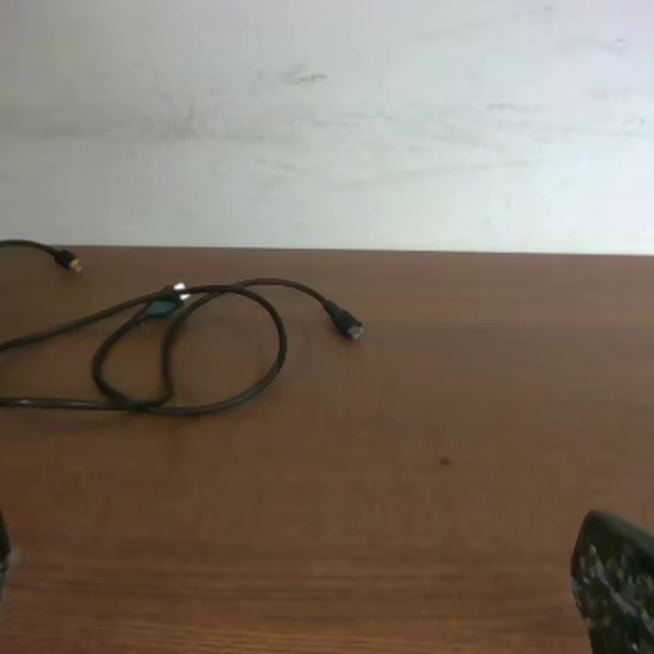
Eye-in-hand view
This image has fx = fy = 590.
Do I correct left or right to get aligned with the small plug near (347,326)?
right
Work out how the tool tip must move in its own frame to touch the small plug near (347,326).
3.5 centimetres right, then 13.6 centimetres down, then 36.0 centimetres forward
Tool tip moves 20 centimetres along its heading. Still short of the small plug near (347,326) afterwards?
Yes
